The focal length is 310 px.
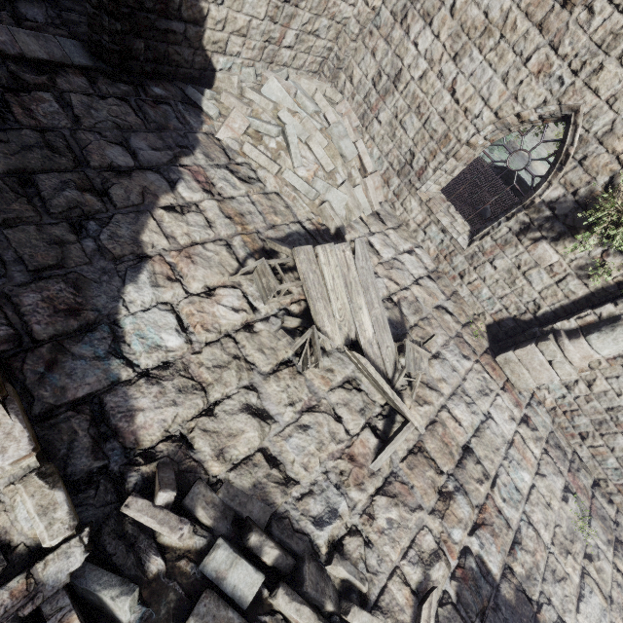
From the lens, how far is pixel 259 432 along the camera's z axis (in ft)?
14.5

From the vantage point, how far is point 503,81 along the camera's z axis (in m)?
6.56

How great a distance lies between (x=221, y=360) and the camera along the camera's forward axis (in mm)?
4637

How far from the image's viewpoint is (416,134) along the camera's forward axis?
8.10 metres

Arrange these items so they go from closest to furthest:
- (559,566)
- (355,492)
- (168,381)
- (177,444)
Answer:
(177,444) < (168,381) < (355,492) < (559,566)

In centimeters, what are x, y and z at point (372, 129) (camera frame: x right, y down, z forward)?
(173, -515, 884)

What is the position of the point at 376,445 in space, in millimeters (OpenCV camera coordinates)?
(1085, 2242, 5219)

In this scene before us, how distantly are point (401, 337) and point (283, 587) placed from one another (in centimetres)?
477

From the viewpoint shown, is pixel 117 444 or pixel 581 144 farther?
pixel 581 144

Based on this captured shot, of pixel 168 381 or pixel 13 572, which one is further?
pixel 168 381

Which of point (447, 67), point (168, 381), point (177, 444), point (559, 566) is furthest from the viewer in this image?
point (447, 67)

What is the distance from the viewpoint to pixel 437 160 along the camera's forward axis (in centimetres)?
798

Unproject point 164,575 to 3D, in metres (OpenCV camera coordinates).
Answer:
(-1.44, 2.60, 3.06)

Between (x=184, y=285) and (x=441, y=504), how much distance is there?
5.60 m

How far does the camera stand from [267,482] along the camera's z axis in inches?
164

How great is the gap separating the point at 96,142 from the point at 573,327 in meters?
10.2

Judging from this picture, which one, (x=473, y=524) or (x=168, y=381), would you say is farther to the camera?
(x=473, y=524)

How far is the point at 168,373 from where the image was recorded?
13.8ft

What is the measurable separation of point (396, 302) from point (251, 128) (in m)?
5.17

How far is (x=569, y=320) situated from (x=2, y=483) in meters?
9.51

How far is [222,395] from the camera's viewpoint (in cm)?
441

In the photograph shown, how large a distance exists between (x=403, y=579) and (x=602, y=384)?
6.50m

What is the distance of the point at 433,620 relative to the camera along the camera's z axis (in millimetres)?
4215
